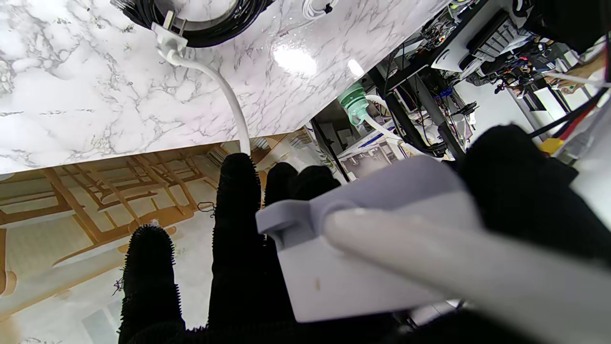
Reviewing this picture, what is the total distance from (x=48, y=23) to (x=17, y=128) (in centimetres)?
16.3

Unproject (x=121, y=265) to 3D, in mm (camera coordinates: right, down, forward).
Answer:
(-402, 206, 587)

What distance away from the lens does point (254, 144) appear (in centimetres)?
128.4

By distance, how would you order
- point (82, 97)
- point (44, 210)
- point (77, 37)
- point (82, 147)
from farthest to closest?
point (44, 210), point (82, 147), point (82, 97), point (77, 37)

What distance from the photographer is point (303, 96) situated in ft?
2.221

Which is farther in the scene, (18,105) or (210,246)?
(210,246)

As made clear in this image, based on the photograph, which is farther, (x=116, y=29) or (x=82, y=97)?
(x=82, y=97)

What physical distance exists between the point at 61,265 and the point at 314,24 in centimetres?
67.7

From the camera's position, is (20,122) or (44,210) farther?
(44,210)

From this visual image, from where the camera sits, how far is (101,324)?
0.503 m

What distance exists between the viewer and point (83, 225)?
1.968 feet

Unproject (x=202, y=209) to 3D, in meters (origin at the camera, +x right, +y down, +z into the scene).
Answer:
(-0.304, 0.111, 0.819)

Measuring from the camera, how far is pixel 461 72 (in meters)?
0.912

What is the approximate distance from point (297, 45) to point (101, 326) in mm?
647

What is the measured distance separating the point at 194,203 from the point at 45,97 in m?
0.563

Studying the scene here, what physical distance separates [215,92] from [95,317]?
49.5 cm

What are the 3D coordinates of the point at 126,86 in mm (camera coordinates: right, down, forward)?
(-224, -115, 338)

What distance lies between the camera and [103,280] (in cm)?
55.0

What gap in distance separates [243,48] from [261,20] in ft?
0.171

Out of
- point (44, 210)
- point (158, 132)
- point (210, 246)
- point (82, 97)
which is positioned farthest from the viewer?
point (210, 246)

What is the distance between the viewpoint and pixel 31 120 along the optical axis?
30.6cm

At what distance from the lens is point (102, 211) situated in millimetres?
645

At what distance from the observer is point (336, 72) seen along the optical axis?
65.4 centimetres
